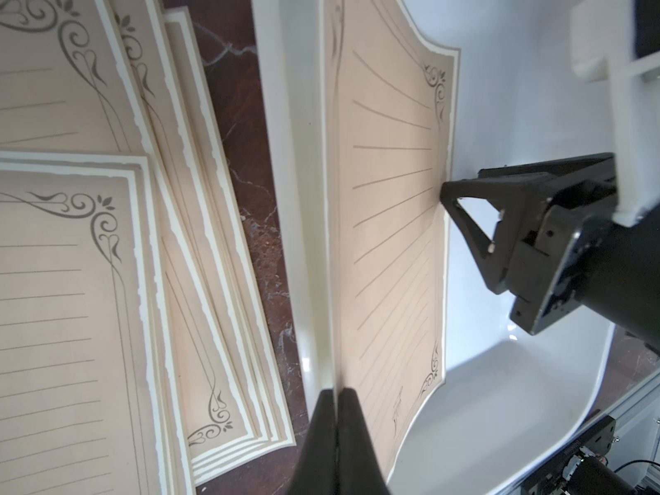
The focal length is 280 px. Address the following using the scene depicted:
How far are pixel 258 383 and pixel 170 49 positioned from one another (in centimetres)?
18.5

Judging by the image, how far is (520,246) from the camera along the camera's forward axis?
0.135 meters

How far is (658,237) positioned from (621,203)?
0.059 feet

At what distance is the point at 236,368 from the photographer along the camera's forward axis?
182 millimetres

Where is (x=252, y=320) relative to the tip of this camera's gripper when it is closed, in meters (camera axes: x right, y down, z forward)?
(-0.052, -0.007, 0.082)

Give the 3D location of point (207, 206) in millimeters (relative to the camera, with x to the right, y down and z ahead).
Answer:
(-66, -21, 151)

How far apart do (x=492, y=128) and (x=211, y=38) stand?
200 mm

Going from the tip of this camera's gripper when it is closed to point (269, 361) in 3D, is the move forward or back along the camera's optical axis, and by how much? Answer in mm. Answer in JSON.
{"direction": "forward", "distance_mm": 93}

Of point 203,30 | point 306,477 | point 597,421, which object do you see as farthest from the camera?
point 597,421

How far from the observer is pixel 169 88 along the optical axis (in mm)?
135

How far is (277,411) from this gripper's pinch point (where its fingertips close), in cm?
12.8

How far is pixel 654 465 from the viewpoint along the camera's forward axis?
1.839 ft

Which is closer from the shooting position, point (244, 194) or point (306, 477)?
point (306, 477)

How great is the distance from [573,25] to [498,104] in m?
0.103

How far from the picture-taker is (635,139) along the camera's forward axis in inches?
4.06

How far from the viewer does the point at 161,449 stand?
178mm

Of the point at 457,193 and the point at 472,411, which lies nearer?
the point at 457,193

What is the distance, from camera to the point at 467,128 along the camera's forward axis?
20.4 centimetres

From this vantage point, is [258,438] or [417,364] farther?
[417,364]

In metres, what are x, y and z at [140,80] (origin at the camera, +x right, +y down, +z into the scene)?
(-0.088, -0.073, 0.131)

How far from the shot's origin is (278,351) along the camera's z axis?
7.66 inches

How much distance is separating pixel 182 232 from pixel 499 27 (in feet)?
0.806

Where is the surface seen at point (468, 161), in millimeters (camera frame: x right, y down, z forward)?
(108, -63, 211)

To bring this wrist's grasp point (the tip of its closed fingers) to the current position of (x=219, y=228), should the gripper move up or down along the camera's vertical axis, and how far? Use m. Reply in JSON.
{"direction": "up", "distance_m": 0.060}

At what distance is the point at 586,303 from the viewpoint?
5.26 inches

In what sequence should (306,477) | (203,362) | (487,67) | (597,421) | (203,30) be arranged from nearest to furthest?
1. (306,477)
2. (203,30)
3. (203,362)
4. (487,67)
5. (597,421)

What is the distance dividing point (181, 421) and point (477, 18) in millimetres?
313
